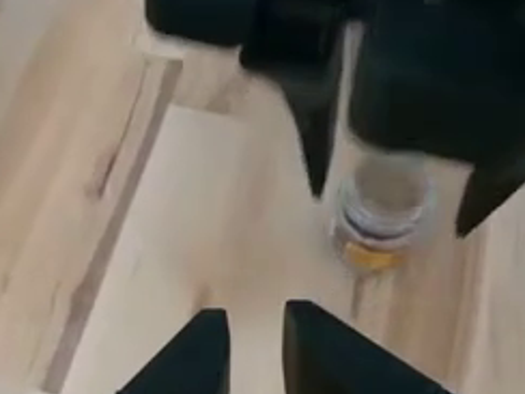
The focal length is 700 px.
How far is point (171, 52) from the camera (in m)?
0.40
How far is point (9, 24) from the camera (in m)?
0.42
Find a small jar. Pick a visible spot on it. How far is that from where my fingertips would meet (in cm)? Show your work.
Where the fingertips would meet: pixel (253, 344), depth ≈ 11.0 cm
Small jar: pixel (386, 192), depth ≈ 29.0 cm
Ahead = object depth − fingertip depth = 29.0 − 11.0 = 18.0 cm
Right of the fingertips ≈ 7.2 cm
Down from the fingertips ≈ -3.1 cm
Total distance = √(ahead² + right² + down²) = √(18.0² + 7.2² + (-3.1)²) = 19.6 cm
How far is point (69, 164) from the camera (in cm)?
37.0
